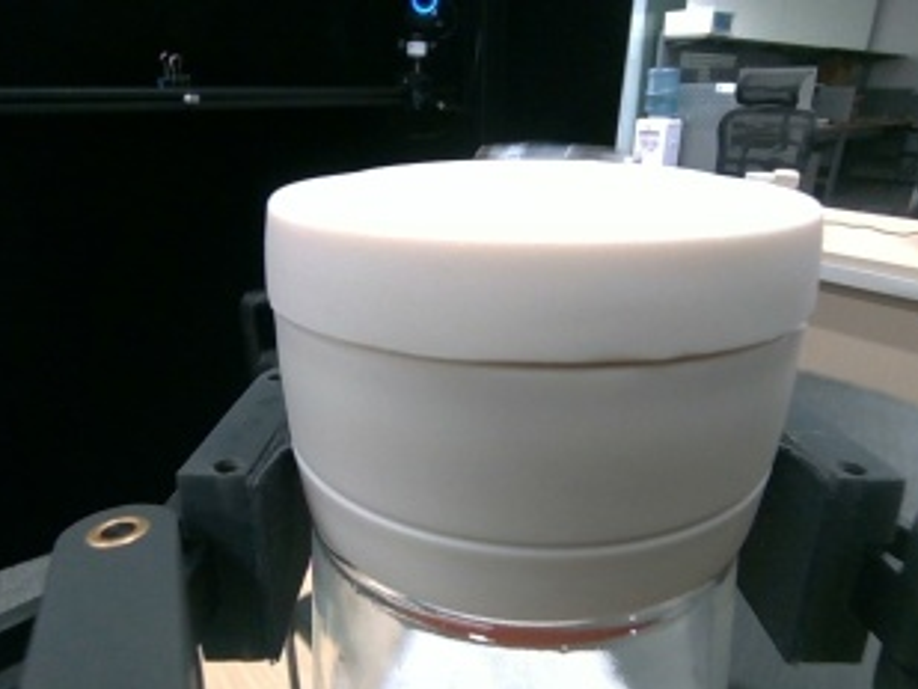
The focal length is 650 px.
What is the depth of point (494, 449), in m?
0.062
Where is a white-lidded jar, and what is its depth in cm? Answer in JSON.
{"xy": [542, 310], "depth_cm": 5.6}
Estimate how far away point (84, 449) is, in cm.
133.1
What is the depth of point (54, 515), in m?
1.334
